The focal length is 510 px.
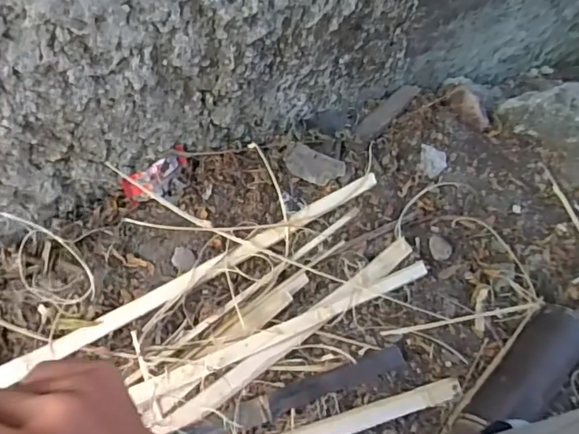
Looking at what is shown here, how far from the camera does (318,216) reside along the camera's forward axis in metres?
0.918

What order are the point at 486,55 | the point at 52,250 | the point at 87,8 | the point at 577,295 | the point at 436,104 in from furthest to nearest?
the point at 486,55, the point at 436,104, the point at 577,295, the point at 52,250, the point at 87,8

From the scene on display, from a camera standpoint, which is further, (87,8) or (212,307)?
(212,307)

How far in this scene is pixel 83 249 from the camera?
0.818 metres

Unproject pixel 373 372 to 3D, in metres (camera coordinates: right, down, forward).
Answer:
(0.129, 0.241, 0.829)

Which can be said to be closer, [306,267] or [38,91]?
[38,91]

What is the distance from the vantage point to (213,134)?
887 millimetres

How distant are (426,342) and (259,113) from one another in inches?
19.06

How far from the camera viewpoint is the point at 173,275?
0.840 m

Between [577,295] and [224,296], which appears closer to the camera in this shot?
[224,296]

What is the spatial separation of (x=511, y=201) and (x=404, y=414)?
1.517ft

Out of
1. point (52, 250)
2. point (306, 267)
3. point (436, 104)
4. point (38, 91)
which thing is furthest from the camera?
point (436, 104)

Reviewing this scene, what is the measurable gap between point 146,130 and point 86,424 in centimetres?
59.7

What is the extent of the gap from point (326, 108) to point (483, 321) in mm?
490

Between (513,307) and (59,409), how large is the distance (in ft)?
2.786

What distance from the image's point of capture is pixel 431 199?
0.994m

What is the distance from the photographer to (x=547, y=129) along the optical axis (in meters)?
1.087

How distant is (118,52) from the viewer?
2.151 feet

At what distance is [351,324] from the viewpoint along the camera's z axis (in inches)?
33.63

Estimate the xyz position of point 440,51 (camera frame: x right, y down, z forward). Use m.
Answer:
(0.336, -0.374, 1.144)

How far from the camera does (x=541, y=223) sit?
1013 millimetres

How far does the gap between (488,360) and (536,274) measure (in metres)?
0.207

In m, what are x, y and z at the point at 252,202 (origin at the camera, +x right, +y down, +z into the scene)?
(-0.067, -0.027, 0.909)
